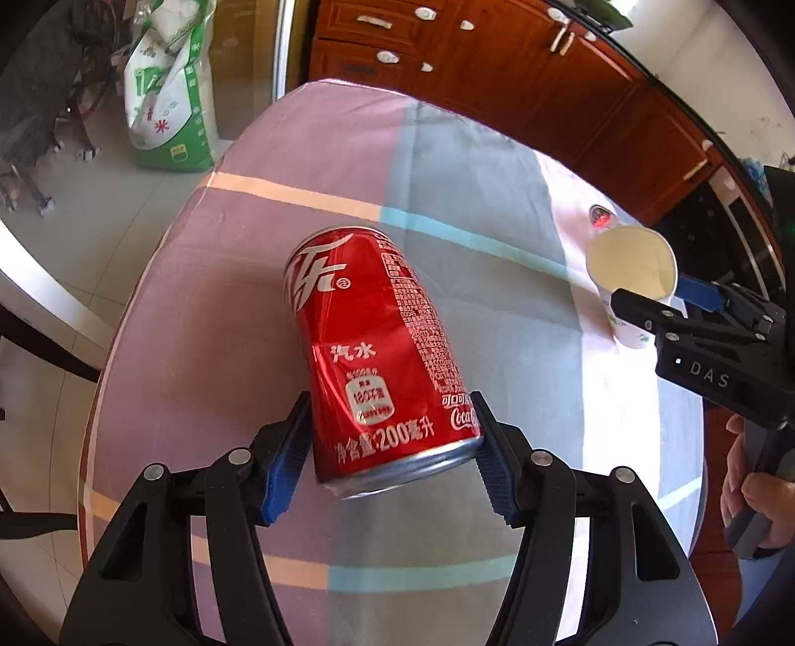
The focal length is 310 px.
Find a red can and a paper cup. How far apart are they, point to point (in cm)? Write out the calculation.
Red can: pixel (393, 413), depth ≈ 8.0 cm
Paper cup: pixel (633, 259), depth ≈ 15.3 cm
Difference across the image ≈ 17.7 cm
Depth difference = 15.3 - 8.0 = 7.3 cm
Distance = √(difference across the image² + depth difference²) = √(17.7² + 7.3²) = 19.1 cm
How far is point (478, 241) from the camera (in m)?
0.20
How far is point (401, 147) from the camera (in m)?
0.22
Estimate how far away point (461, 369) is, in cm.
16.3
